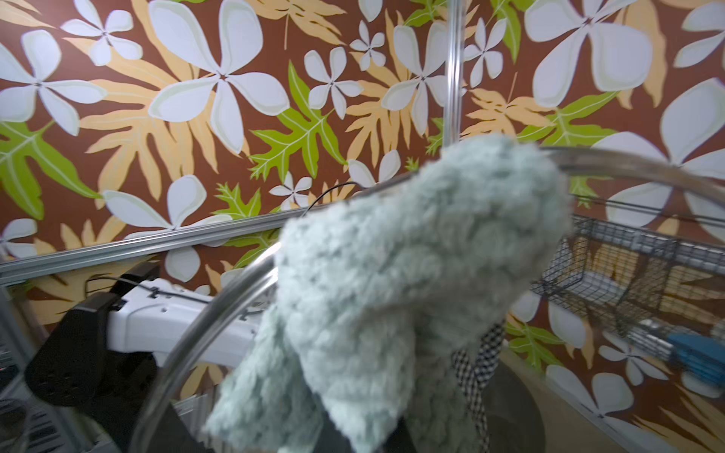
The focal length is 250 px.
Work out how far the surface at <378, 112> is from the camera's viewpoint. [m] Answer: It's about 0.681 m away.
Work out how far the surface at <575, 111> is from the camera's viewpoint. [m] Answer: It's about 0.498 m away.
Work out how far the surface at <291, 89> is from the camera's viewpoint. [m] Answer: It's about 0.574 m away.
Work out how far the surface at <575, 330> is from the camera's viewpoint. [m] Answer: It's about 0.580 m away.
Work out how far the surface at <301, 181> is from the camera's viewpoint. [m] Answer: It's about 0.636 m away.
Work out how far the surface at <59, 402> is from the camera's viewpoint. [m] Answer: It's about 0.261 m away.
